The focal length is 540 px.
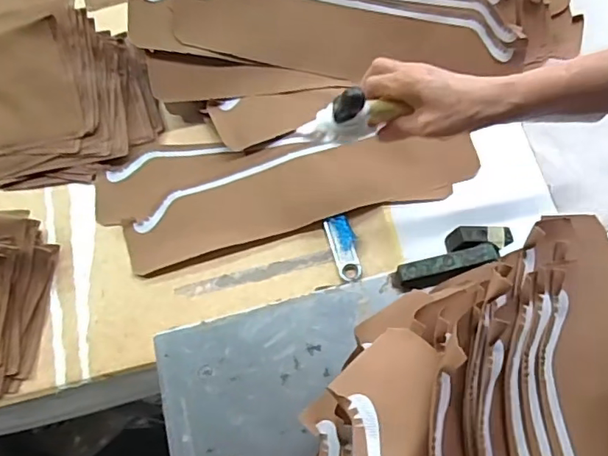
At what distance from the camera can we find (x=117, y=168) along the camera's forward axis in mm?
656

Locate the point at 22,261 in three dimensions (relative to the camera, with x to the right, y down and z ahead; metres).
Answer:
(-0.293, 0.036, 0.586)

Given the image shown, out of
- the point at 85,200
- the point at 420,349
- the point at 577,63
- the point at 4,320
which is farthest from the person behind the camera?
the point at 85,200

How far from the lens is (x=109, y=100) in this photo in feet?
2.213

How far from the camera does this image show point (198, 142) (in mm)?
666

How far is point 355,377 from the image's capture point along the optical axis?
339 mm

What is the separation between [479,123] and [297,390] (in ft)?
0.865

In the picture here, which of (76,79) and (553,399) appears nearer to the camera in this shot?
(553,399)

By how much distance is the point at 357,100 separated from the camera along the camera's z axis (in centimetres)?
46.8

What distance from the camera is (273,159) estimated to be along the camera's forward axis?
0.637 metres

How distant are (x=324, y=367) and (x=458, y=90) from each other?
0.251 m

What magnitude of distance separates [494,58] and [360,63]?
161 mm

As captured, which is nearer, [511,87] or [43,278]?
[511,87]

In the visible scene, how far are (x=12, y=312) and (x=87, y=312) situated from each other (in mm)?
73

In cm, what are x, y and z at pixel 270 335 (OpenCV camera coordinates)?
(-2.7, 8.9, 44.6)

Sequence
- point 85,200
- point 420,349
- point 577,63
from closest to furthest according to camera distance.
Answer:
point 420,349 → point 577,63 → point 85,200

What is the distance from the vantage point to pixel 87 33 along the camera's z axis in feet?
2.206

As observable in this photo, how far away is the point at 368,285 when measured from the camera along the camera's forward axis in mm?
454

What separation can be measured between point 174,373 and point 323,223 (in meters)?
0.241

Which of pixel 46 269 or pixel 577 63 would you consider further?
pixel 46 269

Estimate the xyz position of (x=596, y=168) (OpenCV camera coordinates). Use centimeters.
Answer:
(34.0, -7.0, 60.6)

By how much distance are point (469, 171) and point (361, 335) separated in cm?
30.9

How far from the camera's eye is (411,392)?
1.069 ft
